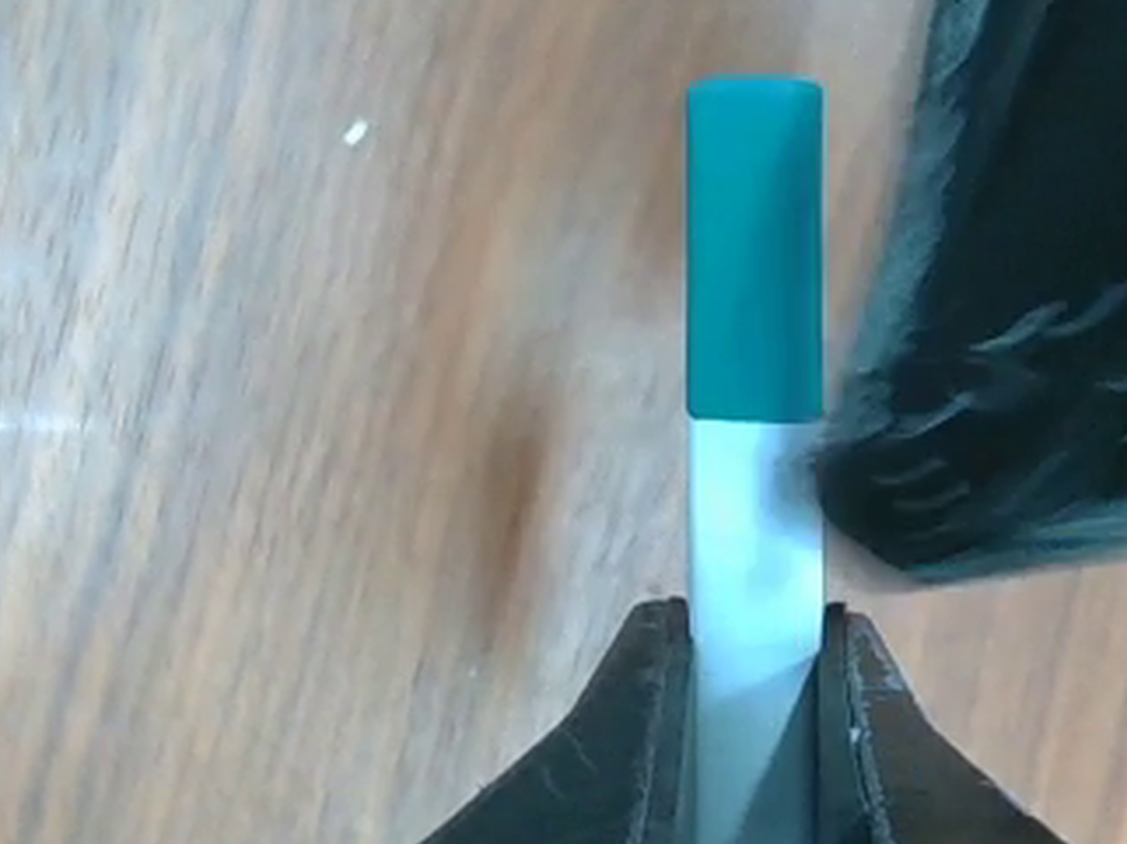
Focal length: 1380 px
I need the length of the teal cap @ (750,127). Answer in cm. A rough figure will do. I make the teal cap @ (750,127) about 3 centimeters.
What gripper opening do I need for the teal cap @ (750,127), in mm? It's about 12 millimeters across.
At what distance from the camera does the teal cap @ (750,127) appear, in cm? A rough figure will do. 12 centimeters from the camera.
